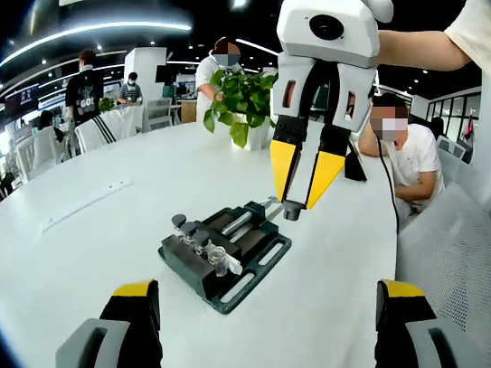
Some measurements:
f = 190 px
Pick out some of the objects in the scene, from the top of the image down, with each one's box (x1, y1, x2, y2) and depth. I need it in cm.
- green potted plant: [203, 70, 278, 150], 55.9 cm
- white chair: [146, 98, 174, 130], 250.1 cm
- small glass vial: [172, 214, 186, 240], 21.1 cm
- small glass vial: [181, 222, 197, 248], 20.2 cm
- small glass vial: [193, 231, 211, 259], 19.5 cm
- small glass vial: [208, 246, 228, 277], 19.2 cm

